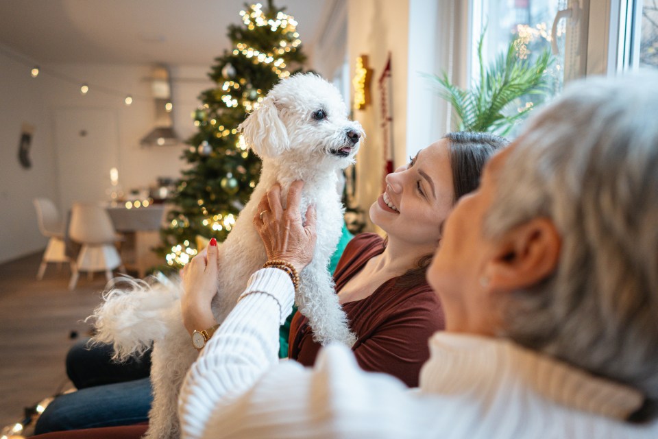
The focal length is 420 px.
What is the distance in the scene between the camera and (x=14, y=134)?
6.83m

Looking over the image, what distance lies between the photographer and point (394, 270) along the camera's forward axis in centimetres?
120

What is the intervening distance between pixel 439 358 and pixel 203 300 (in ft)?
2.64

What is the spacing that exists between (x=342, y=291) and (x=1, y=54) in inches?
303

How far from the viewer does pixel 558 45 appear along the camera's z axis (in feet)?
4.67

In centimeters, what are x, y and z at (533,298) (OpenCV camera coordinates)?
(21, 8, 44)

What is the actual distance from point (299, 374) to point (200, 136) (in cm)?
315

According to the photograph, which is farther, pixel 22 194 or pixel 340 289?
pixel 22 194

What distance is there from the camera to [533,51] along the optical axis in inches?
67.1

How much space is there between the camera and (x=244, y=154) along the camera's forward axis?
3180 mm

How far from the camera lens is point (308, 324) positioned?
3.88ft

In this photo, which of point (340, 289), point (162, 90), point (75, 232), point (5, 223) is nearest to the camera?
point (340, 289)

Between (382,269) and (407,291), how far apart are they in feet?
0.59

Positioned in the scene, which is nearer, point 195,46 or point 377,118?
point 377,118

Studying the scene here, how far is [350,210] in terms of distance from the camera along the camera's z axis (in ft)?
11.0

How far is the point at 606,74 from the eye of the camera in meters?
1.21

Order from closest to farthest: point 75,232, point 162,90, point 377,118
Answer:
1. point 377,118
2. point 75,232
3. point 162,90

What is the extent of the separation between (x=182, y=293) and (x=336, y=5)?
4367 mm

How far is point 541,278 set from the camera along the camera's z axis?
0.43m

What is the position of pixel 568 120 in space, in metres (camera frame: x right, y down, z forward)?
(0.25, -0.10, 0.44)

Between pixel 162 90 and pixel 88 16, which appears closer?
pixel 88 16

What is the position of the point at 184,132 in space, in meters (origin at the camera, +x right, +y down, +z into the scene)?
(-2.86, -1.73, 8.32)

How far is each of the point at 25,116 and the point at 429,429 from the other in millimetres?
8820
